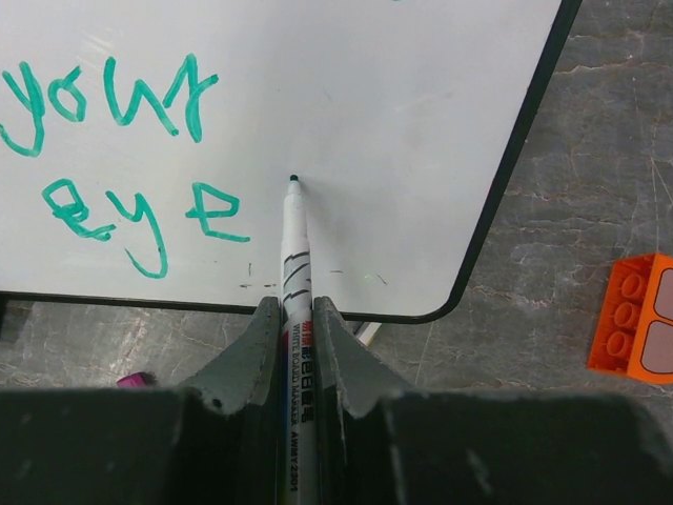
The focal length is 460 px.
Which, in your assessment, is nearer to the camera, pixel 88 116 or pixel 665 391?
pixel 88 116

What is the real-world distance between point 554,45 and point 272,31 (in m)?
0.087

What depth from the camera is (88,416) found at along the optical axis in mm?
31

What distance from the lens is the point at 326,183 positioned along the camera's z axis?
17.8 centimetres

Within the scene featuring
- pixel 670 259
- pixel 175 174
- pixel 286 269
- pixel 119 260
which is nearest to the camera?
pixel 286 269

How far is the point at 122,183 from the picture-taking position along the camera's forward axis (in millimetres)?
174

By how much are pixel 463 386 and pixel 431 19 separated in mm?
184

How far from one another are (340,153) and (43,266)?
148mm

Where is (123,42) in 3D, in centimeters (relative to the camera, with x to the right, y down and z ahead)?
(-6.9, -6.8, 14.1)

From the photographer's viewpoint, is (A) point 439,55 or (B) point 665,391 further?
(B) point 665,391

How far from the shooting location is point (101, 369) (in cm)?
23.3

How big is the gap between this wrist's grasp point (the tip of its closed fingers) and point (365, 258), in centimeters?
6.1

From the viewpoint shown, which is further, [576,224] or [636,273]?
[576,224]

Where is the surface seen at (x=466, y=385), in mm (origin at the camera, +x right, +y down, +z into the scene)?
(69, 72, 249)

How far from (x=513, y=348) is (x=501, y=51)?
0.164 meters

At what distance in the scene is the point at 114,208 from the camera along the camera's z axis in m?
0.182

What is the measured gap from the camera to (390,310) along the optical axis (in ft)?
0.741

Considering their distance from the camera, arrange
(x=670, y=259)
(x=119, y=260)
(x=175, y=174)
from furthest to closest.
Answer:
1. (x=670, y=259)
2. (x=119, y=260)
3. (x=175, y=174)

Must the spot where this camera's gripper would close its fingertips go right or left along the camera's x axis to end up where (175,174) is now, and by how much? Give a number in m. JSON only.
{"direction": "left", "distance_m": 0.051}

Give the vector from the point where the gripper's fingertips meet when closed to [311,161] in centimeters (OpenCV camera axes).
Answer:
(0.3, -5.2, 2.2)

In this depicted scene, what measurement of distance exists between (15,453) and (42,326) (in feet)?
0.813

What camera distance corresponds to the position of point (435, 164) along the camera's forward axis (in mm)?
173

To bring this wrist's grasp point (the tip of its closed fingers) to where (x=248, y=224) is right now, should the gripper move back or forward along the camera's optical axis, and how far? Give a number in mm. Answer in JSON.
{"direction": "forward", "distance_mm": 41}

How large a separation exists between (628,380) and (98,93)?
0.956 ft

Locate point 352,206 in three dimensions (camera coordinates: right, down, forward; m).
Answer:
(0.006, -0.018, 0.185)

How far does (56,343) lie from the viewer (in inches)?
9.19

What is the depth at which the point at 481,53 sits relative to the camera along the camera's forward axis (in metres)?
0.147
